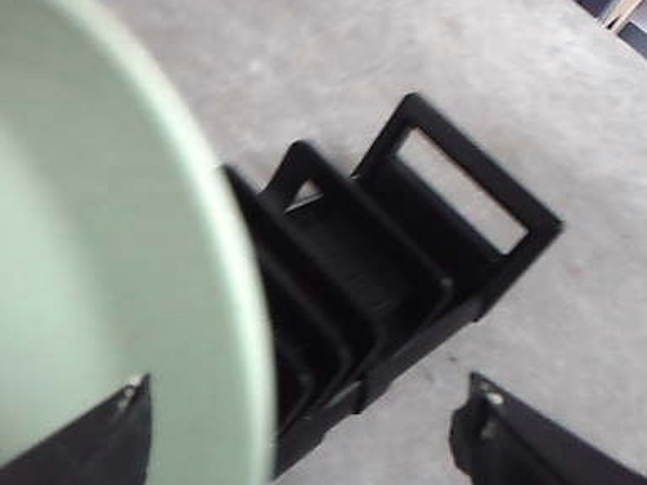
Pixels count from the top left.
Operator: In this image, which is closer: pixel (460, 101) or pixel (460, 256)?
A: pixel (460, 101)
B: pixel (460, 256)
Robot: B
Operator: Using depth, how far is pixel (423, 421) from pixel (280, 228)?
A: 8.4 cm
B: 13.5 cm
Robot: B
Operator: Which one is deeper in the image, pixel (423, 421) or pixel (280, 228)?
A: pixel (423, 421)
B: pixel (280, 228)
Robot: A
